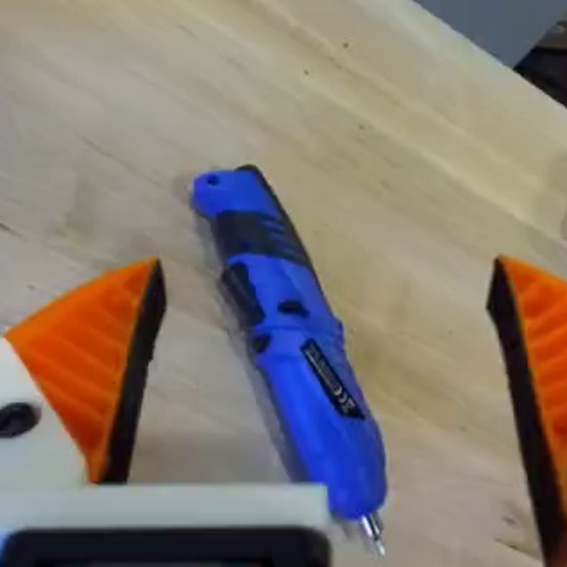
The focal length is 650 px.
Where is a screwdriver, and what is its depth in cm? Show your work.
Position in the image: (285, 344)
Opposite edges: (231, 171), (358, 522)
Size in the image = √((358 - 231)² + (522 - 171)²) = 373 px
True size ≈ 20.4 cm
Depth = focal length · true size / size in the image = 650 · 20.4 / 373 = 35.5 cm
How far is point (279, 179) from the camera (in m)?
0.42
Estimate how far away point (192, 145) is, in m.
0.41
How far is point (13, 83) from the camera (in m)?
0.37
